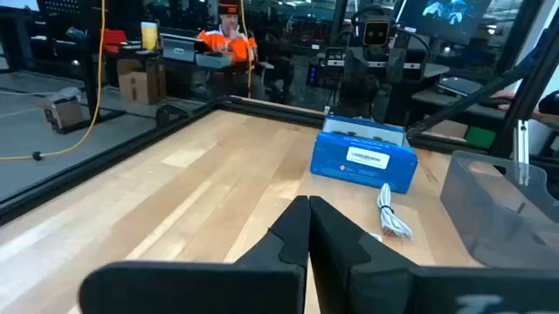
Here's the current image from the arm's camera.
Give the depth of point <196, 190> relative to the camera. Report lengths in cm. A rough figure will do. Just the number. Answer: 41
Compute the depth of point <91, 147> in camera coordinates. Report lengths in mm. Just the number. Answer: 2158
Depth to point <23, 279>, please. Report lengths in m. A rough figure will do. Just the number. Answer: 0.25
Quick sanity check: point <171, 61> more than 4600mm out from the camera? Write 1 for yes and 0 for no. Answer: 0
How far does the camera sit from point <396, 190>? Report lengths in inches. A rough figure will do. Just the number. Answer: 19
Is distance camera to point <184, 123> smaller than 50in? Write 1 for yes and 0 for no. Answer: 1
